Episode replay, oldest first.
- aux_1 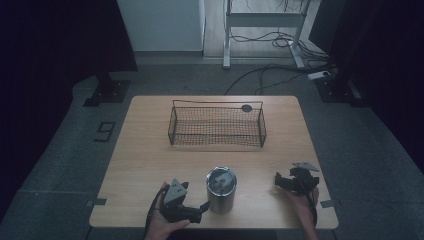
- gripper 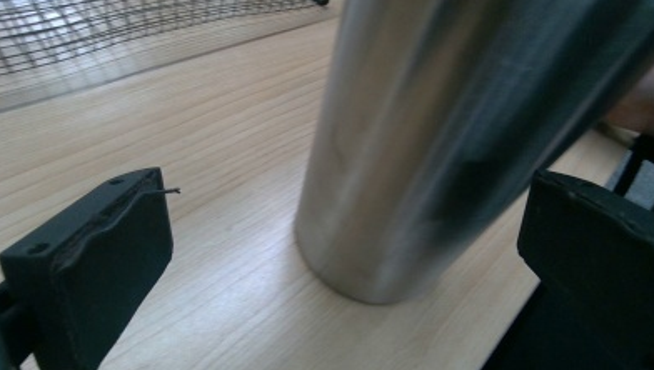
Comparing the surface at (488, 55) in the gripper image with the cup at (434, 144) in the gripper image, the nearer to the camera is the surface at (488, 55) in the gripper image.
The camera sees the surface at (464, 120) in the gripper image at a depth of 0.103 meters.
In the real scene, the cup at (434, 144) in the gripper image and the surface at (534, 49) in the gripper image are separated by 0.036 meters, point to point.
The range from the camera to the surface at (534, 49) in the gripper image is 0.086 meters.
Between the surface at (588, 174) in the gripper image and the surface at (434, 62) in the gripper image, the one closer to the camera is the surface at (434, 62) in the gripper image.
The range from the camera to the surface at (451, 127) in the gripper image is 0.106 meters.
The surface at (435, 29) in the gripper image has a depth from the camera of 0.091 meters.
